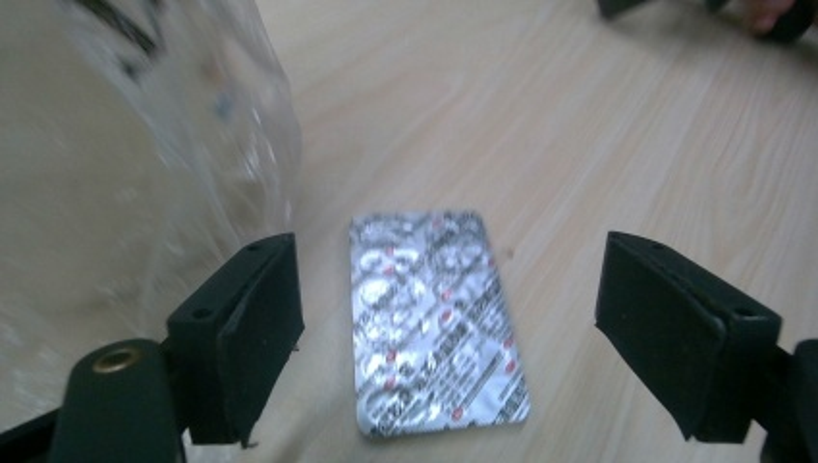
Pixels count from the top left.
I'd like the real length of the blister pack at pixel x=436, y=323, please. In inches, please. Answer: approx. 3.4 in
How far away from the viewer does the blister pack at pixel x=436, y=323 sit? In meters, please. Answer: approx. 0.156 m
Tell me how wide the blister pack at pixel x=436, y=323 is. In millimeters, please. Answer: approx. 58 mm
